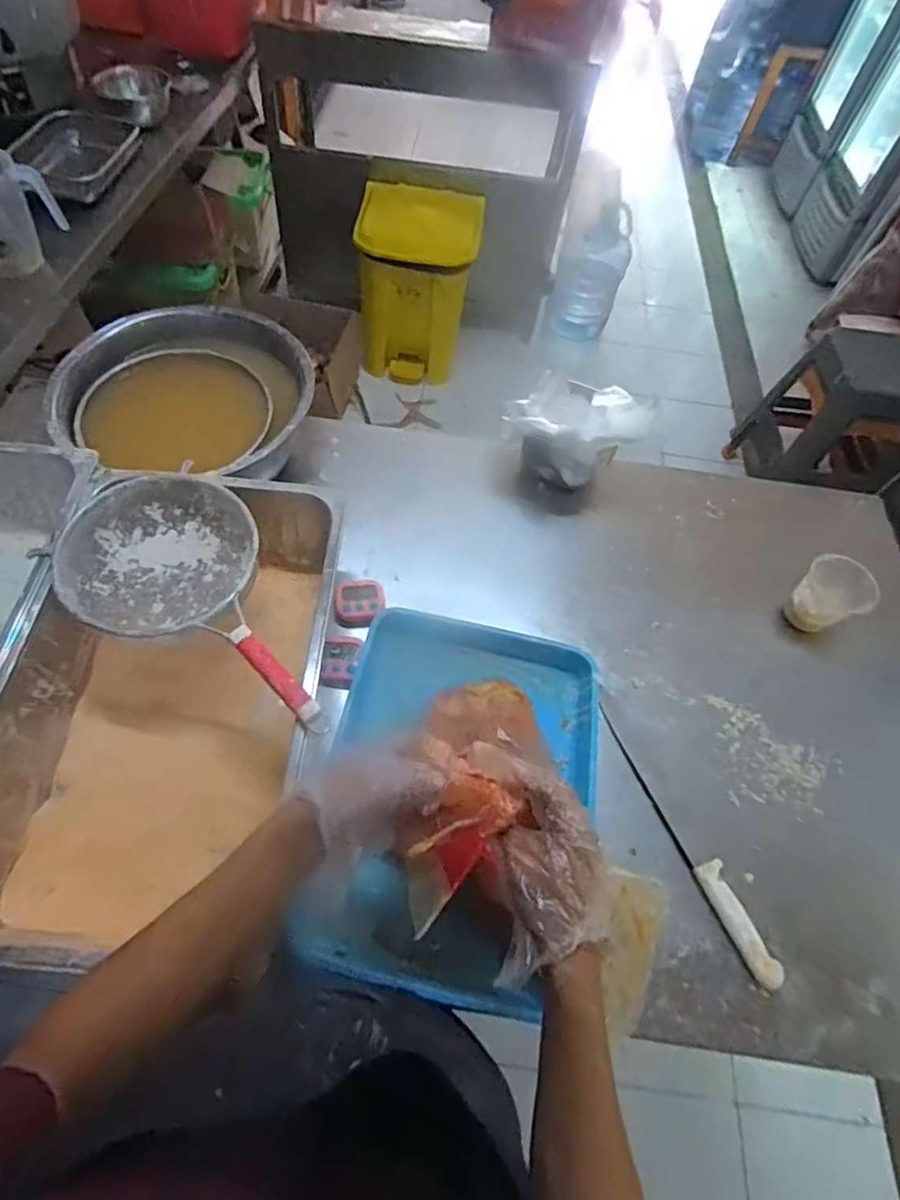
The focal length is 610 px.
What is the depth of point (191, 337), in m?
0.876
